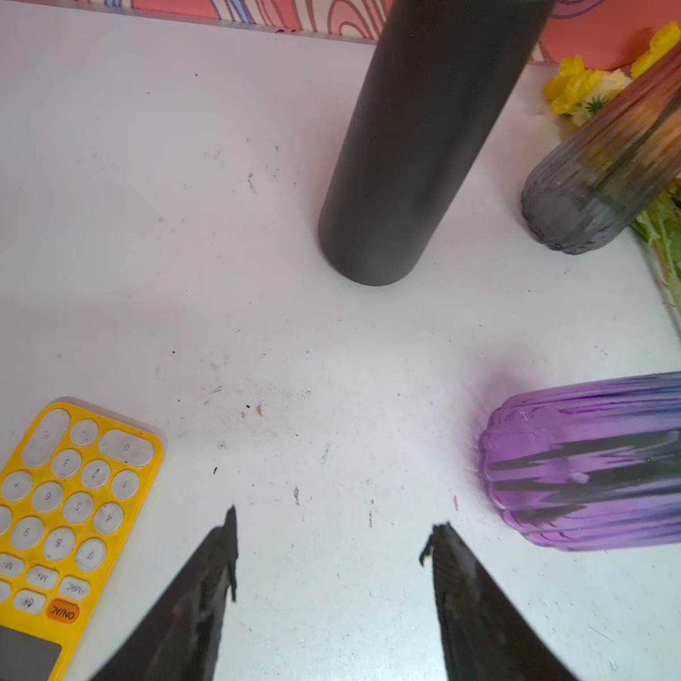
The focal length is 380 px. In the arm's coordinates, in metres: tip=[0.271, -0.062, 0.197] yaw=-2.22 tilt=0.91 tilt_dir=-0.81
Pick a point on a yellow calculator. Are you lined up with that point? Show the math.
Yellow calculator: pixel (31, 518)
Going straight down, the gripper lands at: (275, 531)
Gap right in the image ≈ -0.147 m
Gap up in the image ≈ 0.008 m
Image right, in the arm's axes = (cos(yaw), sin(yaw)) = (cos(-2.22), sin(-2.22)) = (-0.605, -0.797)
Image up, in the arm's axes = (-sin(yaw), cos(yaw)) = (0.797, -0.605)
Move = gap right × image right + gap up × image up = -0.147 × (-0.605, -0.797) + 0.008 × (0.797, -0.605) = (0.095, 0.112) m
Goal = tip + move = (0.271, -0.062) + (0.095, 0.112) = (0.366, 0.050) m
Length of the move = √(0.095² + 0.112²) = 0.147 m
Lined up (within 0.02 m)? 0.147 ≥ 0.02, so no
